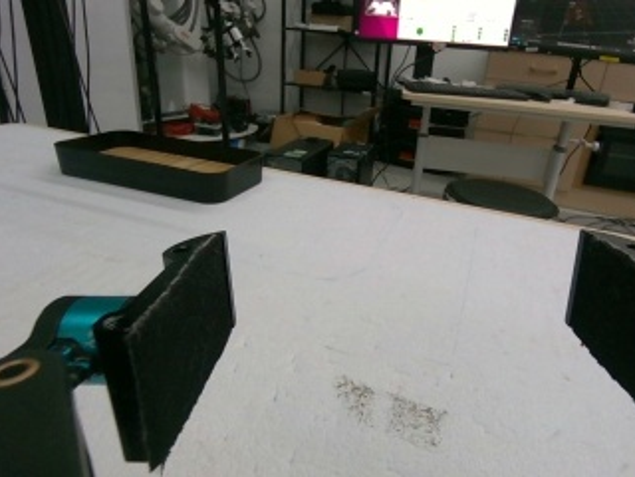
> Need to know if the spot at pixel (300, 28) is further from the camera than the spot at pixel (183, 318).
Yes
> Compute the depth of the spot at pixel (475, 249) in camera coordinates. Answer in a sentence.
Measured from the camera, the spot at pixel (475, 249) is 0.35 metres away.
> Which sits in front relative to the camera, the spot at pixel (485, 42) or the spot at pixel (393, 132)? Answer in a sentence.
From the camera's viewpoint, the closer of the spot at pixel (485, 42) and the spot at pixel (393, 132) is the spot at pixel (485, 42).
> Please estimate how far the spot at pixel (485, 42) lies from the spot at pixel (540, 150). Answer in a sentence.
The real-world distance between the spot at pixel (485, 42) and the spot at pixel (540, 150) is approximately 0.52 metres.
